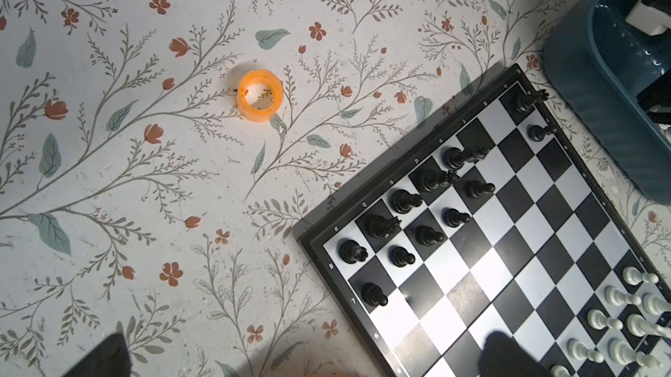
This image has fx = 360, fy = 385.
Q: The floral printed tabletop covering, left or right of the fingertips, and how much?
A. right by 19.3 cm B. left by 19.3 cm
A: B. left by 19.3 cm
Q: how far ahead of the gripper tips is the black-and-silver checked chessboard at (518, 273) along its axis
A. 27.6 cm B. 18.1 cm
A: B. 18.1 cm
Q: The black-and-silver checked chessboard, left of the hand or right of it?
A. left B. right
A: B. right
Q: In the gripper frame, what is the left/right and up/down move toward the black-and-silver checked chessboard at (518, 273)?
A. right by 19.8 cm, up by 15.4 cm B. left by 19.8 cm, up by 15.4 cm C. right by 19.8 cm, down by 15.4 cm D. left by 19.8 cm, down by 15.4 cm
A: C. right by 19.8 cm, down by 15.4 cm
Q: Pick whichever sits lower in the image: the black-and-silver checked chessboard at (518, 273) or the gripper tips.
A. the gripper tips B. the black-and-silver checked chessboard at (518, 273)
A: A. the gripper tips
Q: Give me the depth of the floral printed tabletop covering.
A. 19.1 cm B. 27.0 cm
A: B. 27.0 cm
